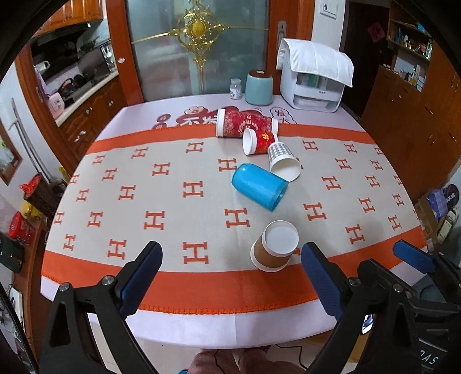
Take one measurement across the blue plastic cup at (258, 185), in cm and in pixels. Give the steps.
Real size ≈ 6.6 cm
Edge pixels: (250, 198), (267, 171)
Size in the image = sqrt((267 - 250)^2 + (198 - 171)^2) = 32 px
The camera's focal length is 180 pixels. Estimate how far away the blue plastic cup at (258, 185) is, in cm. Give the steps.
Depth = focal length * real size / size in the image = 180 * 6.6 / 32 = 37.1 cm
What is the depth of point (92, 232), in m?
0.335
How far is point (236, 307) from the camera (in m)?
0.260
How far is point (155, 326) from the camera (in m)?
0.231
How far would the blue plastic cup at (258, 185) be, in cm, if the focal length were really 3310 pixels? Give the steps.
Depth = focal length * real size / size in the image = 3310 * 6.6 / 32 = 682.7 cm
